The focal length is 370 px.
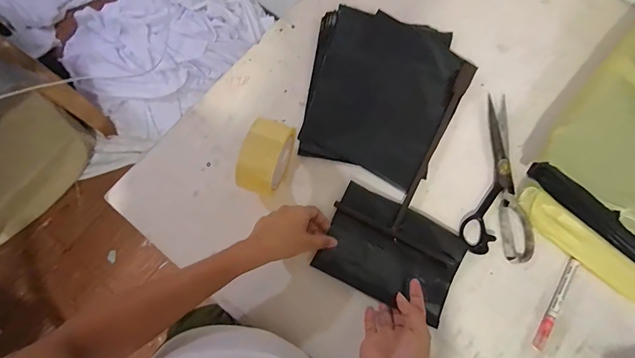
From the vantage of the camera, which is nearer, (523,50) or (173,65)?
(523,50)

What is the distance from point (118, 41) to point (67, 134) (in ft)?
1.275

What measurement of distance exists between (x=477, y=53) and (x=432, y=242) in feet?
1.066

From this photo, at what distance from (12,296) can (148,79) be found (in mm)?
930

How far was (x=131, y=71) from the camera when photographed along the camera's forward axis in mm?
1357

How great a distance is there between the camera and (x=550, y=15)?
0.627 metres

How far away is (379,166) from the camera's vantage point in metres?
0.555

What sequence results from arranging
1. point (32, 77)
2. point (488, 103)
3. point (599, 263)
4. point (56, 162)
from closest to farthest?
point (599, 263) < point (488, 103) < point (32, 77) < point (56, 162)

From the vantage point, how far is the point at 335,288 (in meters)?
0.503

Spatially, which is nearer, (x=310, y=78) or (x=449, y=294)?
(x=449, y=294)

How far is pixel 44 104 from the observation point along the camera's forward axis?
50.67 inches

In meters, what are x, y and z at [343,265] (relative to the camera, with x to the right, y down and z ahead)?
(0.036, 0.120, 0.509)

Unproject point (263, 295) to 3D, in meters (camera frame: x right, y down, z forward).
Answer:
(-0.073, 0.159, 0.502)

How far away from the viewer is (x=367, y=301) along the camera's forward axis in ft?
1.629

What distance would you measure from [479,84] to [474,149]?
0.110 metres

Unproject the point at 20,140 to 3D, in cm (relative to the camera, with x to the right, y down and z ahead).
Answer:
(-108.5, -13.9, 134.1)

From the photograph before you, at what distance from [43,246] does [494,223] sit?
153.8cm

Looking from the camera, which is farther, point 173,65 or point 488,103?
point 173,65

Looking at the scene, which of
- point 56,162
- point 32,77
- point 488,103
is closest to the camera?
point 488,103

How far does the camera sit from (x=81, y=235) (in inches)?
54.02

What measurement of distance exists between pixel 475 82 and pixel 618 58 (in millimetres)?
195

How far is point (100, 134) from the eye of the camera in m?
1.413

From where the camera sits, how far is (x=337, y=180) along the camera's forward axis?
54.1 centimetres
